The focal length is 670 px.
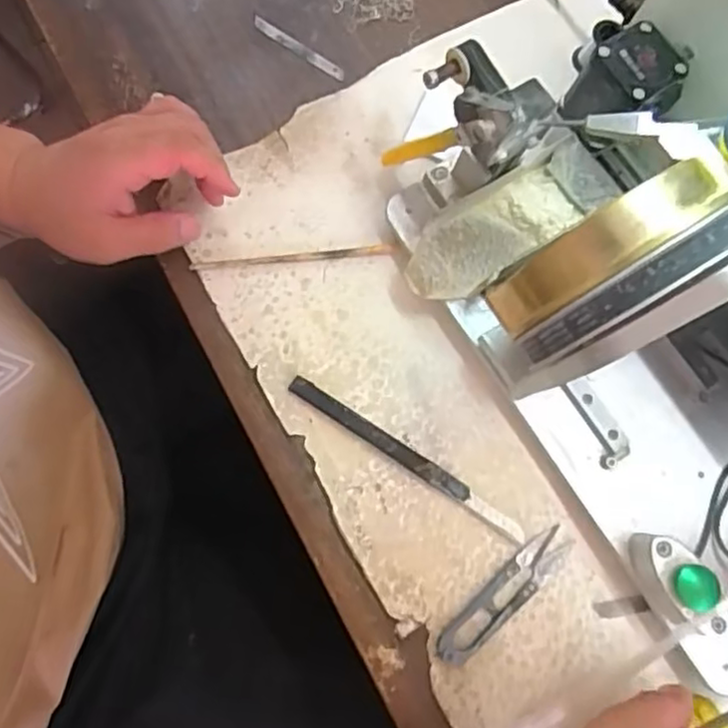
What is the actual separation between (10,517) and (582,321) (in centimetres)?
31.9

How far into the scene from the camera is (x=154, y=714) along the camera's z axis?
46.0 centimetres

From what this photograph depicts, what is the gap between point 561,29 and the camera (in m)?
0.510

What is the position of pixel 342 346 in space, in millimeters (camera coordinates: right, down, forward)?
(-15, -13, 440)

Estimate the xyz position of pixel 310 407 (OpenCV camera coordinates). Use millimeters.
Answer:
(-35, 26, 428)

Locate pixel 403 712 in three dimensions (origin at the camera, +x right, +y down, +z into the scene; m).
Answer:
(0.021, 0.198, 0.406)

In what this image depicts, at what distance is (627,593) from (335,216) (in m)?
0.301

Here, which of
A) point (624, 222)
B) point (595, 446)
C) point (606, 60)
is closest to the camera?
point (624, 222)

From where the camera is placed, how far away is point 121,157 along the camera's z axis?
377mm

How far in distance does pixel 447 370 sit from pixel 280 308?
117 millimetres

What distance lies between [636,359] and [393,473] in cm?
16.9

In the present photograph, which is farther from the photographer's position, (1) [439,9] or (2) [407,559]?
(1) [439,9]

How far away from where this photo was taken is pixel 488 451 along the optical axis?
0.435 m

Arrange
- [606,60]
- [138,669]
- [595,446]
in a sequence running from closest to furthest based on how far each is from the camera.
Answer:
1. [606,60]
2. [595,446]
3. [138,669]

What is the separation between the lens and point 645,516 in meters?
0.415

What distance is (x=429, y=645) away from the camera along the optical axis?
0.412m

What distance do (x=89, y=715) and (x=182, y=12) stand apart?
0.496 m

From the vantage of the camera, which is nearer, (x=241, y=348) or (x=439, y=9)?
(x=241, y=348)

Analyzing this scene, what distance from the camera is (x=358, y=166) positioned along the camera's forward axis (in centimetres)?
46.6

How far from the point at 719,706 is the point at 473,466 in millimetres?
184

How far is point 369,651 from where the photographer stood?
0.409m

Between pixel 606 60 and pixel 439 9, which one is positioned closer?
pixel 606 60

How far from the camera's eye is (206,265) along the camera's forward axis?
1.441 ft
